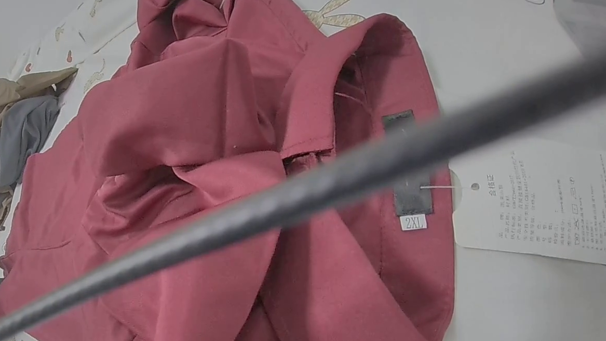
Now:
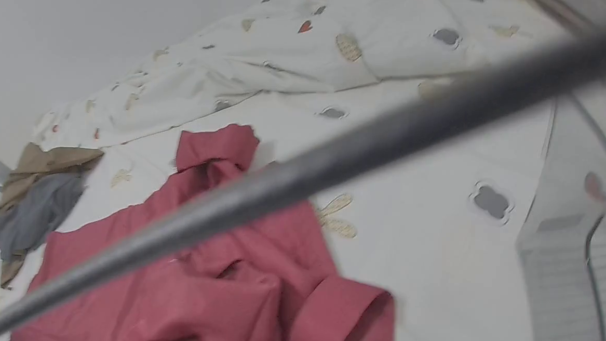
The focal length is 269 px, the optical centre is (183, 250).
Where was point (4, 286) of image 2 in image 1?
out of view
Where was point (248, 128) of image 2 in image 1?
out of view
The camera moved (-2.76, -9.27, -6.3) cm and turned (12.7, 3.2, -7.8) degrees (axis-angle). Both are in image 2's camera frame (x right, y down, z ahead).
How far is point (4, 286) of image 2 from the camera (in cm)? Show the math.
Match in image 1: out of view, so can't triangulate
Depth by eye ≈ 69.4 cm
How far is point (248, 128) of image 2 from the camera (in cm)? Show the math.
Match in image 1: out of view, so can't triangulate
Depth by eye ≈ 33.4 cm
